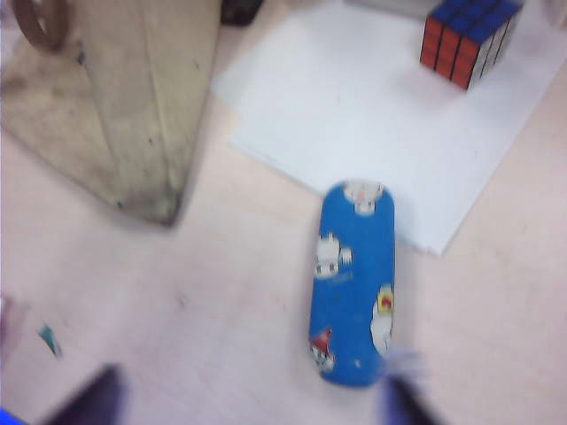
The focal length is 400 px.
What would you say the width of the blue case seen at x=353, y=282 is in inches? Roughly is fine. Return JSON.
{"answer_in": 2}

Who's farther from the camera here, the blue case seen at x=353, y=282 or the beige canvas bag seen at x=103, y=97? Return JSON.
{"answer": "beige canvas bag"}

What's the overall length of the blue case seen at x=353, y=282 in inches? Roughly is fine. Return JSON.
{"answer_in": 6}

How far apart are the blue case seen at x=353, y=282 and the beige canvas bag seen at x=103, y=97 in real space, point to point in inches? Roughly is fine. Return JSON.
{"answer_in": 11}

